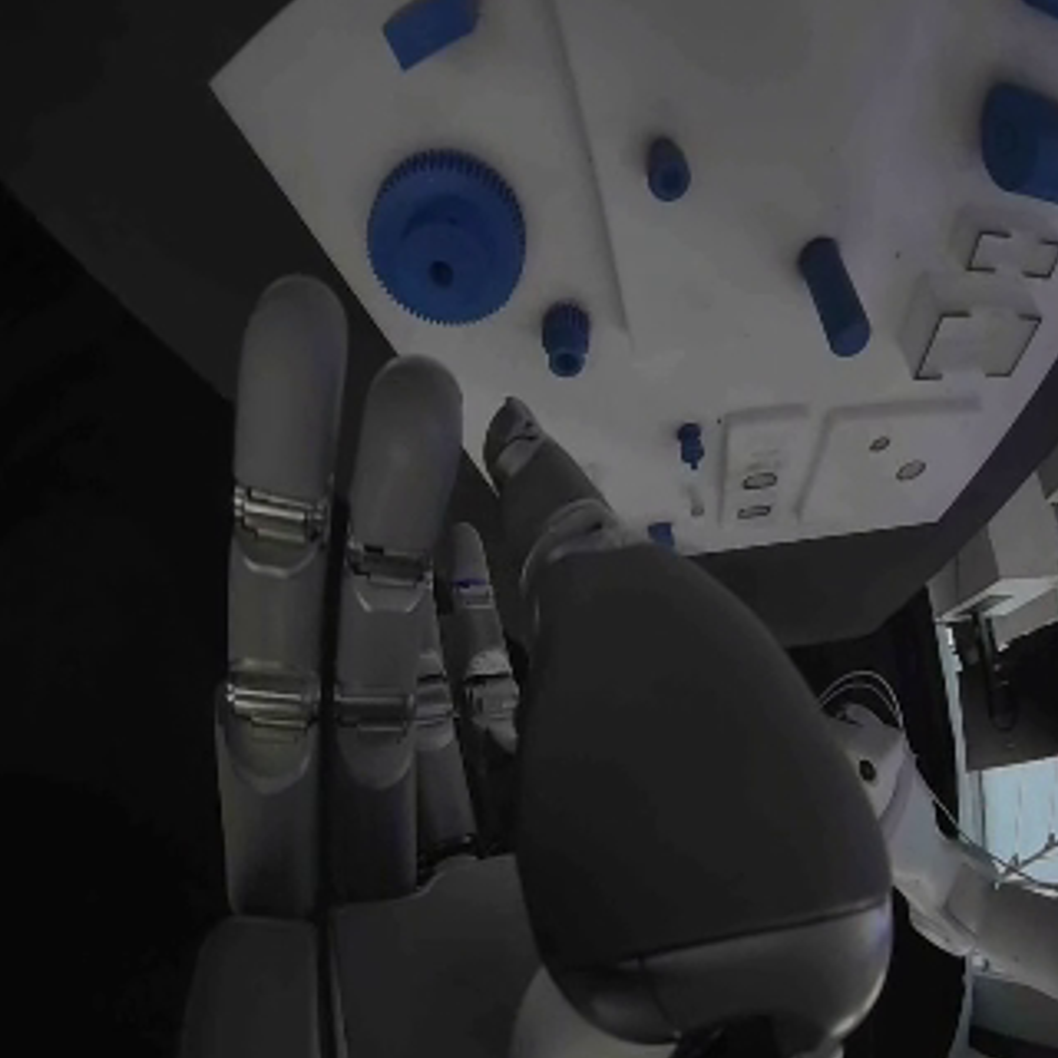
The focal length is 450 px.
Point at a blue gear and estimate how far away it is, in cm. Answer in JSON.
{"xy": [447, 236], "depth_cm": 13.1}
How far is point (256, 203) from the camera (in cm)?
13.2
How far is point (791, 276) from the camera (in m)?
0.15
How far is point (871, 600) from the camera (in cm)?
50.5
